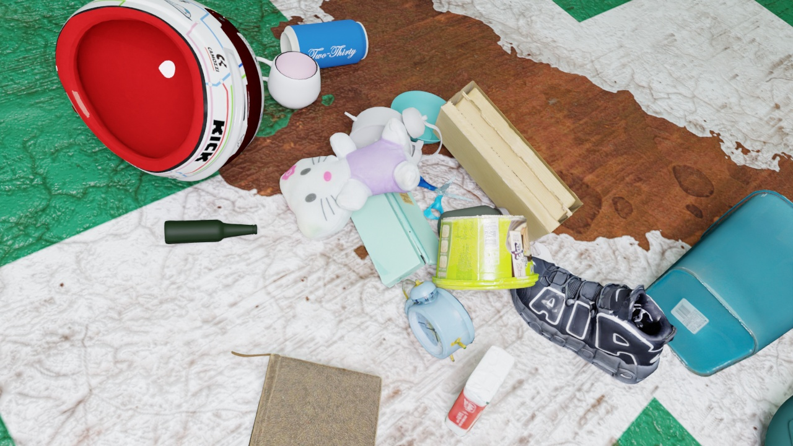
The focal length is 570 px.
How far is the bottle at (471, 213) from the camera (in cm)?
89.1
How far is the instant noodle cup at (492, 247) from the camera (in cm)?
79.1
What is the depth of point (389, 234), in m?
0.835
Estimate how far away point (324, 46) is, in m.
1.001
